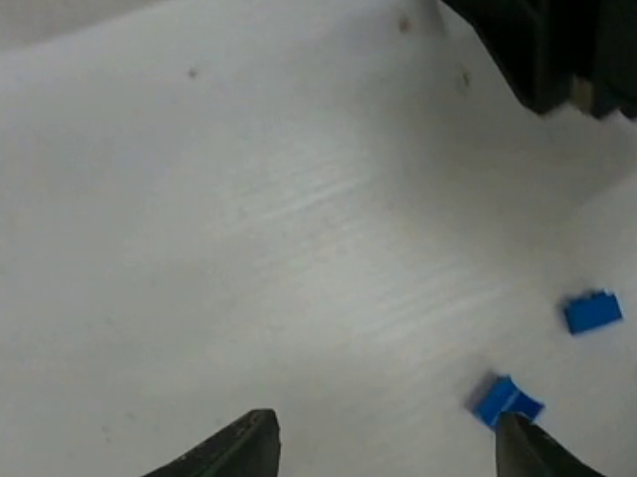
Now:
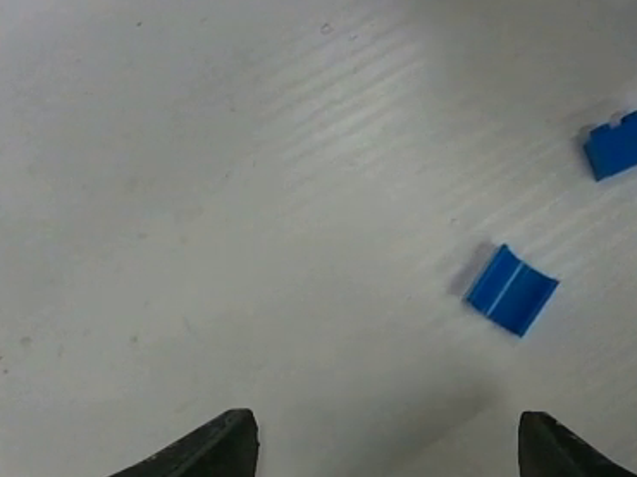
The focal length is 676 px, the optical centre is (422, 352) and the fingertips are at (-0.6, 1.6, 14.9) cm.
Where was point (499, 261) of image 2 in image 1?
[502, 387]
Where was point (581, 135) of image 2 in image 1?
[562, 303]
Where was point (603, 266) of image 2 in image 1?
[574, 396]
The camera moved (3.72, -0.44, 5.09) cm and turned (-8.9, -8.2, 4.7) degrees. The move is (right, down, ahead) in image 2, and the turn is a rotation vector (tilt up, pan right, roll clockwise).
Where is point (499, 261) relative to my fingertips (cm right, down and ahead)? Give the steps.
Same point in image 1: (502, 387)
Lens distortion: small
Corrected for the turn = (502, 387) rotated by (8.9, 8.2, -4.7) degrees = (602, 270)
Disparity in x = 602 - 499 = 103 px
Pixels from centre = 602 - 422 = 180 px
Depth = (focal length * move right - pixels from centre * move ahead) / disparity = (676 * 3.72 - 180 * 5.09) / 103 = (2514.72 - 916.2) / 103 = 1598.52 / 103 = 15.5 cm
Right of the camera = (x - centre x) * depth / focal length = (499 - 422) * 15.5 / 676 = 1.8 cm
Down from the camera = (y - centre y) * depth / focal length = (261 - 352) * 15.5 / 676 = -2.1 cm
From the fingertips = (right, down, depth) - fingertips = (1.8, -2.1, 15.5) - (-0.6, 1.6, 14.9) = (2.4, -3.7, 0.6) cm
Between the fingers? no
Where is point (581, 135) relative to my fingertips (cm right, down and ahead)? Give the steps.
Same point in image 1: (562, 303)
Lens distortion: small
Corrected for the turn = (562, 303) rotated by (8.9, 8.2, -4.7) degrees = (663, 175)
Disparity in x = 663 - 581 = 82 px
Pixels from centre = 663 - 422 = 241 px
Depth = (focal length * move right - pixels from centre * move ahead) / disparity = (676 * 3.72 - 241 * 5.09) / 82 = (2514.72 - 1226.69) / 82 = 1288.03 / 82 = 15.7 cm
Right of the camera = (x - centre x) * depth / focal length = (581 - 422) * 15.7 / 676 = 3.7 cm
Down from the camera = (y - centre y) * depth / focal length = (135 - 352) * 15.7 / 676 = -5.0 cm
From the fingertips = (right, down, depth) - fingertips = (3.7, -5.0, 15.7) - (-0.6, 1.6, 14.9) = (4.3, -6.6, 0.8) cm
Between the fingers? no
